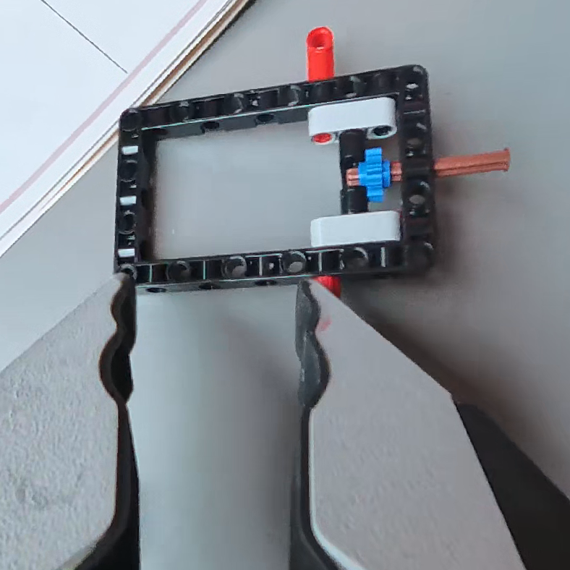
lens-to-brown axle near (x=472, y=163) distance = 6.3 in
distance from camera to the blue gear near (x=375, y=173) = 6.2 in
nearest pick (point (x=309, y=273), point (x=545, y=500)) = point (x=545, y=500)
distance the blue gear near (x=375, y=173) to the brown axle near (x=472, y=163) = 1.0 in
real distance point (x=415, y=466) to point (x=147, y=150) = 5.2 in
